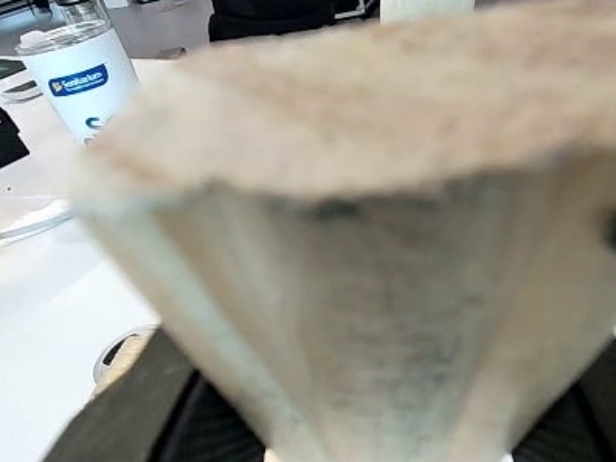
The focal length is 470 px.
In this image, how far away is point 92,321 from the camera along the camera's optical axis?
1.117ft

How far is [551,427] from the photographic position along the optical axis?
0.060 meters

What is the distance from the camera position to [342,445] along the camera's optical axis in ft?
0.220

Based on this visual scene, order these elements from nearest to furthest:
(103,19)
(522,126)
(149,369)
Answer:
(522,126)
(149,369)
(103,19)

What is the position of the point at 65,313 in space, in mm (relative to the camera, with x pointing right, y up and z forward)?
(-165, -59, 355)

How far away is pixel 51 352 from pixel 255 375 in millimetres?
312

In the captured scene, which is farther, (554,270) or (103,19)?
(103,19)

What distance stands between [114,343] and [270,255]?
0.306m

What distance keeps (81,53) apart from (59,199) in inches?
5.26

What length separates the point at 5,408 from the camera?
0.974ft

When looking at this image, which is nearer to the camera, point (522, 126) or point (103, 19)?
point (522, 126)

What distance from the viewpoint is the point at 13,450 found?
0.891 ft

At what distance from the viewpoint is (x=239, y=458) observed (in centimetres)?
7.1

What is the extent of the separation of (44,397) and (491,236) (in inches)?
12.67

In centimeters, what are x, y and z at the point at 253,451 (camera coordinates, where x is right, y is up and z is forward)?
(-0.9, -3.6, 7.6)

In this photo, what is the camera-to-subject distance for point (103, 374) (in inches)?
11.79

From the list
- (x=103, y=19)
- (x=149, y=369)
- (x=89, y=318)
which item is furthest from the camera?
(x=103, y=19)

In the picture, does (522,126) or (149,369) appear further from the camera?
(149,369)

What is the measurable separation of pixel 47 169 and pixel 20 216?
84mm

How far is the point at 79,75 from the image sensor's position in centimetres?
46.6

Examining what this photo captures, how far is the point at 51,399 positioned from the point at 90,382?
21 mm

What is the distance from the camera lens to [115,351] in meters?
0.312

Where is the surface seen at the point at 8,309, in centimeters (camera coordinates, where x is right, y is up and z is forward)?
(-21.1, -5.7, 37.2)
